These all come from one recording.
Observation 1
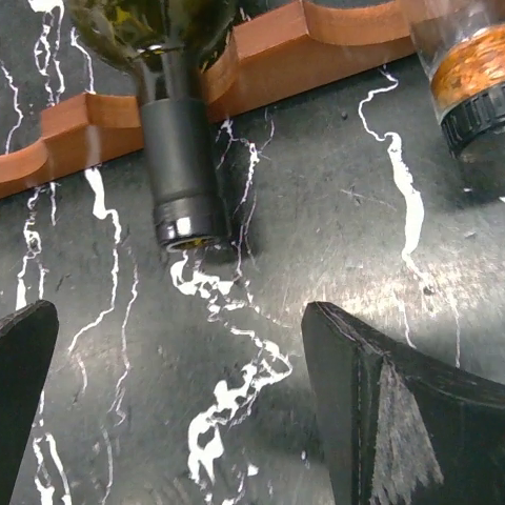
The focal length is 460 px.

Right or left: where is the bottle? Right
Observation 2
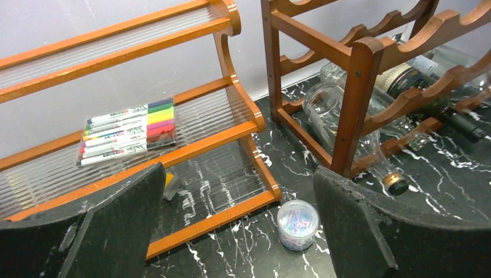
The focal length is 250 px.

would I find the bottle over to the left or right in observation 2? Right
